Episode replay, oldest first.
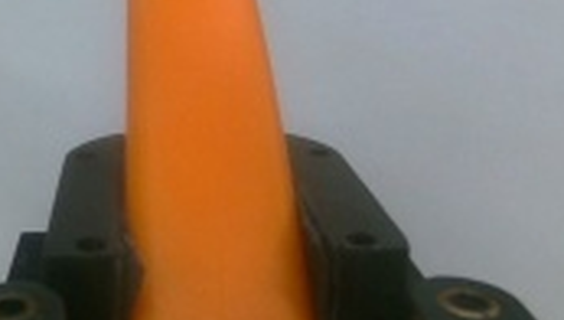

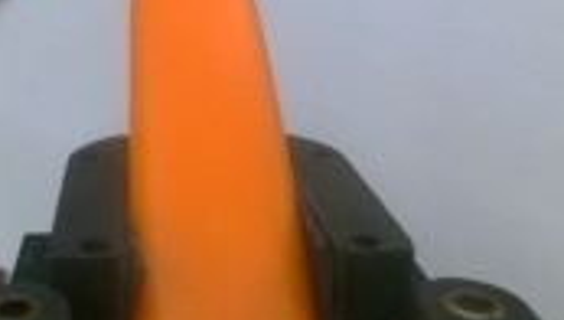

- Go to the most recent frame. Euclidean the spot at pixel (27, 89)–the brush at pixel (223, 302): 21 cm
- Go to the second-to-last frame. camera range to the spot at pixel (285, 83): 24 cm
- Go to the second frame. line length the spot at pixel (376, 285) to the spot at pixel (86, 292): 3 cm
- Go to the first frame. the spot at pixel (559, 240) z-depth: 21 cm
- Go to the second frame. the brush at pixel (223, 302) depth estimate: 8 cm
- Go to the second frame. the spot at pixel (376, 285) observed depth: 8 cm
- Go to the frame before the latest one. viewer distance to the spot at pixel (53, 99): 21 cm
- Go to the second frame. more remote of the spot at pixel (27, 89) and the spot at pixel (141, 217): the spot at pixel (27, 89)
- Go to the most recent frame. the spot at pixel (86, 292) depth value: 7 cm
